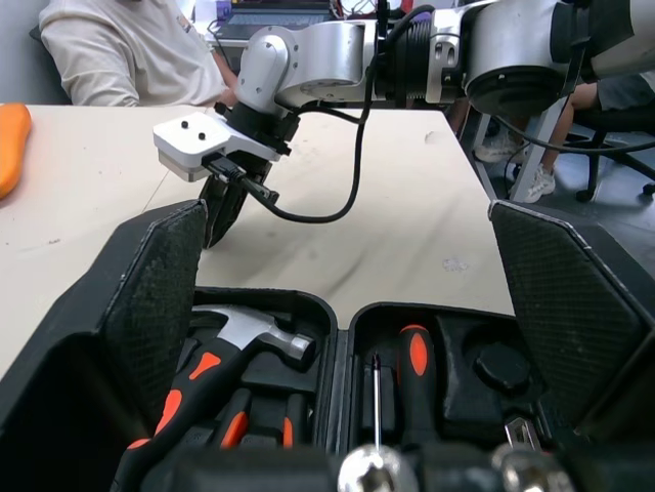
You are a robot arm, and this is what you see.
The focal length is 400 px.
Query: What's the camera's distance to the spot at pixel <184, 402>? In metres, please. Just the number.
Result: 0.223
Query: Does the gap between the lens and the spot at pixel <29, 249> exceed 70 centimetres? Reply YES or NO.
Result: NO
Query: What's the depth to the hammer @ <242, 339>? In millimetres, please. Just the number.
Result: 263
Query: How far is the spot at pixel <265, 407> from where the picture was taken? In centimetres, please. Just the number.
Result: 24.0
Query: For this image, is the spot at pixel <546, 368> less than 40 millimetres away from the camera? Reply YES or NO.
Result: NO
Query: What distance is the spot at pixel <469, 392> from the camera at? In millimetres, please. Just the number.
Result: 242
